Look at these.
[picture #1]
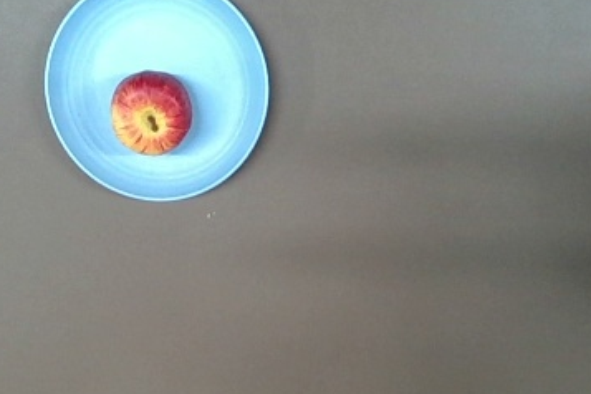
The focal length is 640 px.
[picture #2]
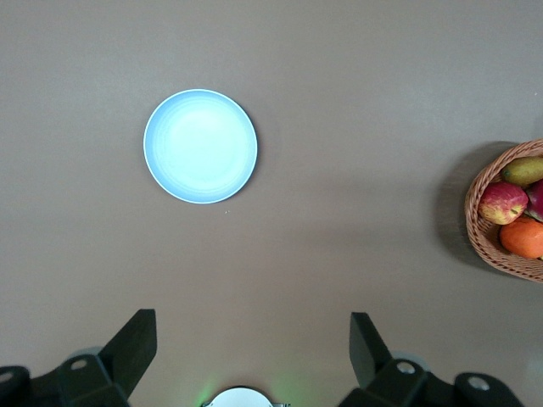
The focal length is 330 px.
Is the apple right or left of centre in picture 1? left
